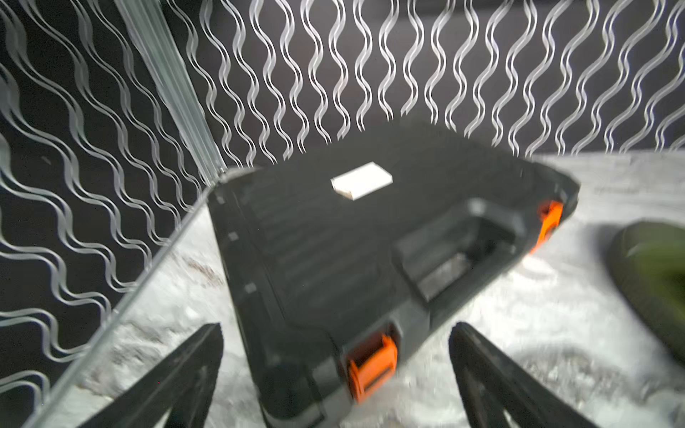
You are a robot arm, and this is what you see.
- From the tips of the fingers, how far forward along the approach axis is the black case located at (329, 262)?
- approx. 97 mm
- What is the remaining forward travel for the fingers to reach the orange latch located at (374, 372)?
- approx. 34 mm
- Sideways move to line up with the black case located at (329, 262), please.
- left by 7 mm
- In this wrist-cam shot, is the orange latch located at (374, 372) on the left or the right side of the fingers?
- right
